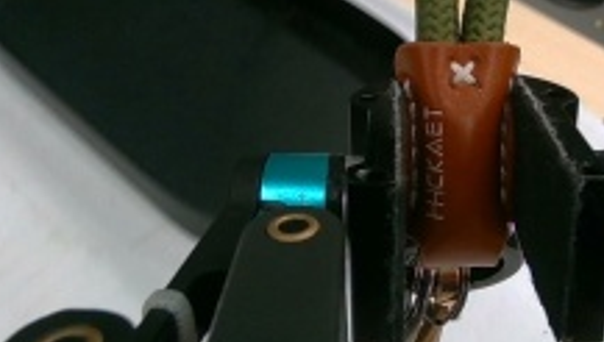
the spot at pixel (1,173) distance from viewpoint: 320 millimetres
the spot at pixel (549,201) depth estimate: 80 millimetres
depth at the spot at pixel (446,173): 101 millimetres
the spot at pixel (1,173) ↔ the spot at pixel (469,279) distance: 267 millimetres
